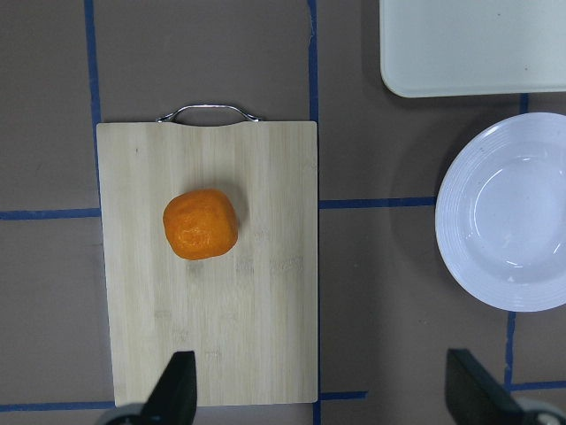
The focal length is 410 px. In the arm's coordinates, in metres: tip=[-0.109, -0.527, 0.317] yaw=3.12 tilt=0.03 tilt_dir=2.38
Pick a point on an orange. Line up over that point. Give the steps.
Orange: at (201, 225)
Going straight down, the gripper lands at: (289, 229)
Offset right in the picture ≈ -0.089 m
Offset up in the picture ≈ 0.015 m
Picture right, in the arm's axes = (cos(yaw), sin(yaw)) = (cos(3.12), sin(3.12)) = (-1.000, 0.022)
Picture up, in the arm's axes = (-sin(yaw), cos(yaw)) = (-0.022, -1.000)
Move = offset right × picture right + offset up × picture up = -0.089 × (-1.000, 0.022) + 0.015 × (-0.022, -1.000) = (0.089, -0.017) m
New position = tip + move = (-0.109, -0.527) + (0.089, -0.017) = (-0.020, -0.544) m
Length of the move = √(0.089² + (-0.017)²) = 0.091 m
Lined up before the move (within 0.02 m)? 0.091 ≥ 0.02, so no
